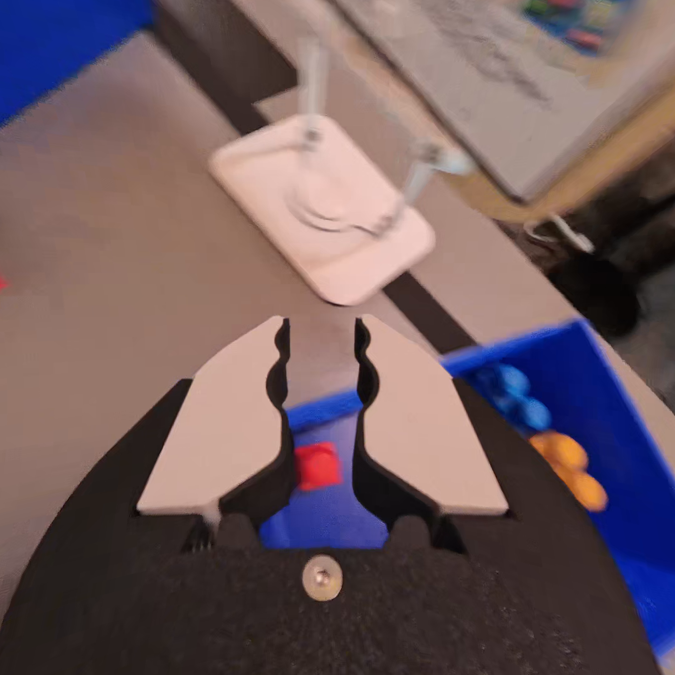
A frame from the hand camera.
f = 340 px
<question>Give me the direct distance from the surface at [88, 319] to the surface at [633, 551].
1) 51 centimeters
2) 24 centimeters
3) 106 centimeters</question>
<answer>1)</answer>
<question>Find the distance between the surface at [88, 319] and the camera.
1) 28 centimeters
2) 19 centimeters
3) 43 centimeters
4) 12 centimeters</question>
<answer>1)</answer>
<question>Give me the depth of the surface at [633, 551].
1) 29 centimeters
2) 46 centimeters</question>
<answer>1)</answer>
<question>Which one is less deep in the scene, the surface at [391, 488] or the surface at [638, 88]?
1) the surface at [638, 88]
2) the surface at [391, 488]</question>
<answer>2)</answer>
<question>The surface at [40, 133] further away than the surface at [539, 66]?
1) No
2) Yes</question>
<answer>2)</answer>
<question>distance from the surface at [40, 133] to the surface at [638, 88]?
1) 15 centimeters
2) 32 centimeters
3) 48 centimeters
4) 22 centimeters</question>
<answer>3)</answer>
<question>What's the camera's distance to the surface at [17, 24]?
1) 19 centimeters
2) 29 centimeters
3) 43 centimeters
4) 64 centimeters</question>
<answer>2)</answer>
